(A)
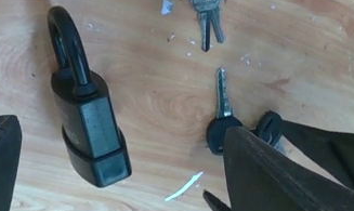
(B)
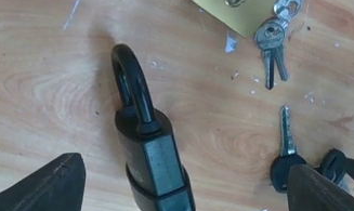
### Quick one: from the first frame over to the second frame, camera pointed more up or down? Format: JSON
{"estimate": "up"}

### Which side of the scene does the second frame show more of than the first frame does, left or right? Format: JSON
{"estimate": "left"}

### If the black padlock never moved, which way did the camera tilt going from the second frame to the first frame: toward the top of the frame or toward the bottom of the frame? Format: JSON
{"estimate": "toward the bottom of the frame"}

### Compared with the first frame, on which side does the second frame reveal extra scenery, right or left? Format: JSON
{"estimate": "left"}

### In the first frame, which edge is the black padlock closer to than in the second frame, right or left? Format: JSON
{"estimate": "left"}

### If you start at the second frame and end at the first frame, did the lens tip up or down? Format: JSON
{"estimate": "down"}

